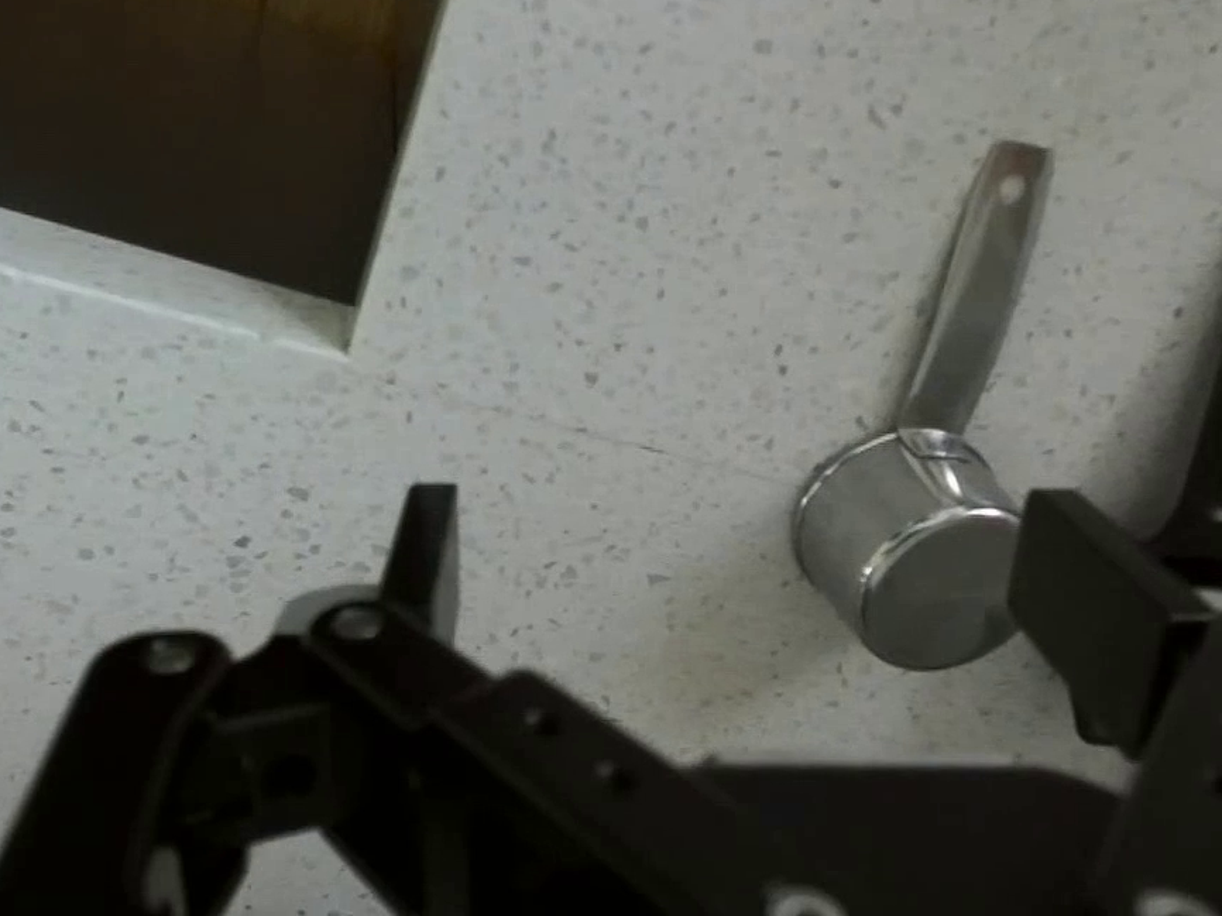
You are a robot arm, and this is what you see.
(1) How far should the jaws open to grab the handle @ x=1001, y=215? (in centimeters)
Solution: My estimate is 1.8 centimeters.
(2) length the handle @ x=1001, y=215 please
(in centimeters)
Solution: Probably 6.8 centimeters.
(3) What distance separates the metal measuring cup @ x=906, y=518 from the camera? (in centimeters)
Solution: That's 23.8 centimeters.
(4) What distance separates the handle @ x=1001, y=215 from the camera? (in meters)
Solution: I'd estimate 0.233 meters.
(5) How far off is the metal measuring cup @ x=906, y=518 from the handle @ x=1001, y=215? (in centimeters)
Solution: 7.2 centimeters
